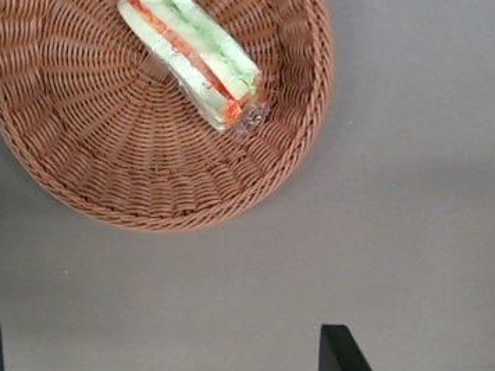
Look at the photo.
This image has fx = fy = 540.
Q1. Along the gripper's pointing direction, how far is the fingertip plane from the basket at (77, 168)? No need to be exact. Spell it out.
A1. thirty-four centimetres

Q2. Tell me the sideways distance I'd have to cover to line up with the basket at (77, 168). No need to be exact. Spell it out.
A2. left ten centimetres

